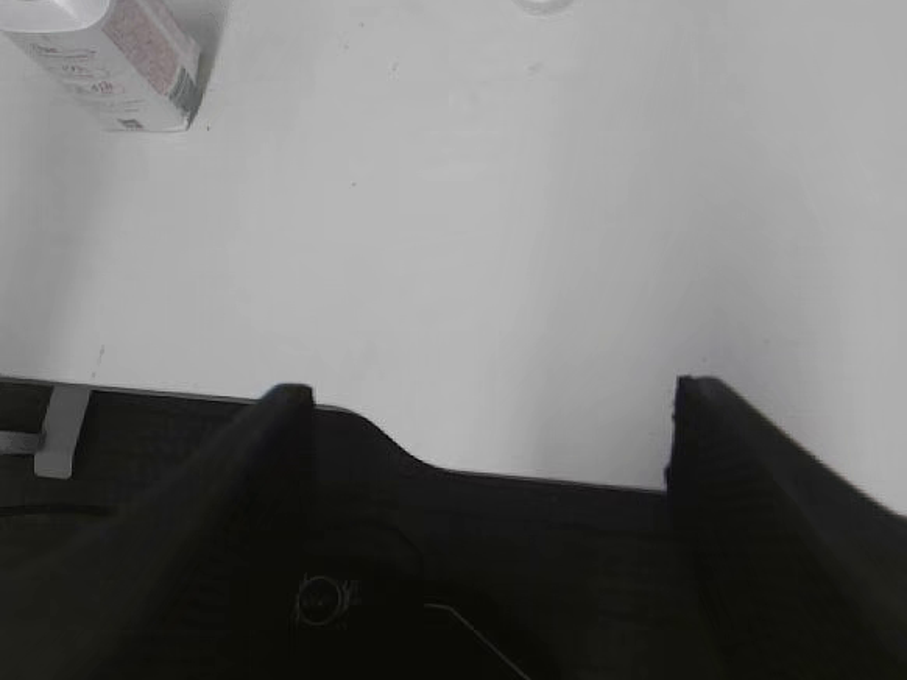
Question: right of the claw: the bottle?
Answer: no

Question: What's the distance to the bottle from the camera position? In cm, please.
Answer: The depth is 35.3 centimetres.

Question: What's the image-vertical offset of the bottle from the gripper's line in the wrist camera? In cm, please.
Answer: 3.8 centimetres up in the tool frame.

